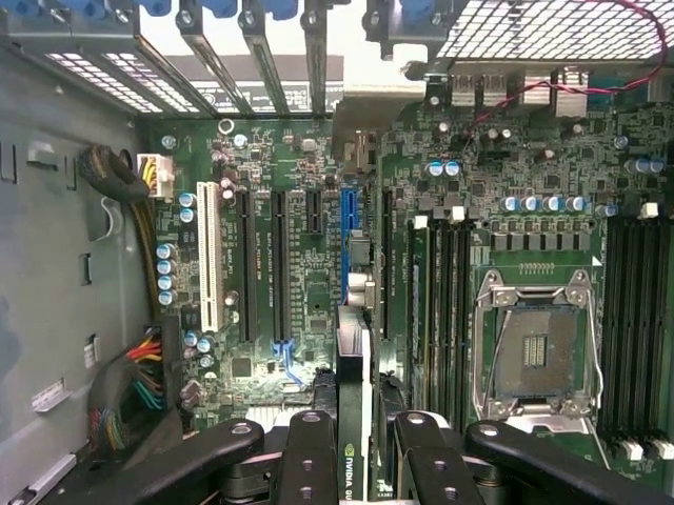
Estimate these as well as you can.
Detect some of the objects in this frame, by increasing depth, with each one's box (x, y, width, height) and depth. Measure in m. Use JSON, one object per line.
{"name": "black cable bundle", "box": [78, 145, 72, 58], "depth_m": 0.181}
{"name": "black cable bundle", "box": [87, 327, 78, 125], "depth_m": 0.196}
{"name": "white pci slot", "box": [197, 182, 27, 150], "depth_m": 0.236}
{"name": "black memory slot", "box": [236, 191, 21, 152], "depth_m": 0.238}
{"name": "black memory slot", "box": [305, 190, 18, 45], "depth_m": 0.238}
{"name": "blue pcie slot", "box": [341, 188, 18, 113], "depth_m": 0.241}
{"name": "black memory slot", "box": [271, 191, 21, 151], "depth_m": 0.242}
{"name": "black memory slot", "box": [453, 223, 19, 209], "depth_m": 0.246}
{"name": "black memory slot", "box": [381, 190, 12, 150], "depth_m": 0.247}
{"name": "black memory slot", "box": [422, 224, 17, 181], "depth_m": 0.250}
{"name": "black memory slot", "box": [405, 221, 13, 186], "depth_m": 0.252}
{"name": "green computer motherboard", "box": [150, 104, 524, 383], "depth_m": 0.253}
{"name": "metal cpu socket", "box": [494, 306, 88, 94], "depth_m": 0.258}

